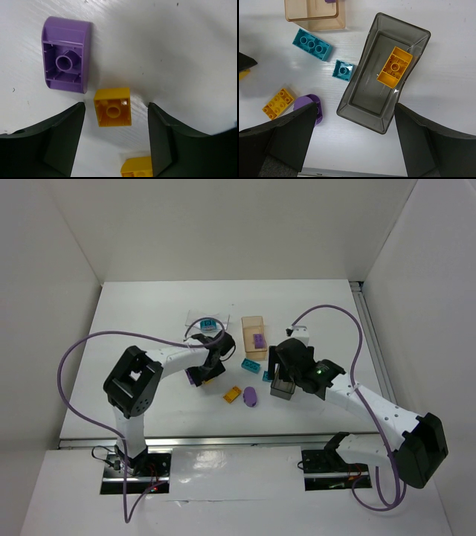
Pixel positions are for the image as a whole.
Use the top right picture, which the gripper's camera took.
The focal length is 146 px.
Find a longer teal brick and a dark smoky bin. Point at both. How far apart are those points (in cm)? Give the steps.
Longer teal brick: pixel (311, 44), depth ≈ 26.1 cm
Dark smoky bin: pixel (361, 79), depth ≈ 27.2 cm
Offset across the image ≈ 10.9 cm
Depth offset = 27.2 − 26.1 = 1.1 cm
Straight-line distance = √(offset across the image² + depth offset²) = √(10.9² + 1.1²) = 11.0 cm
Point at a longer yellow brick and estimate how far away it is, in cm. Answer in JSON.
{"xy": [278, 103], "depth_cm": 27.4}
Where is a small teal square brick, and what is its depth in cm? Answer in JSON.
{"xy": [343, 70], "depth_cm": 25.8}
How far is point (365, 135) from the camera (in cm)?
28.1
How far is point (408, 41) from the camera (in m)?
0.255
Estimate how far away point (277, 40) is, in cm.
28.1
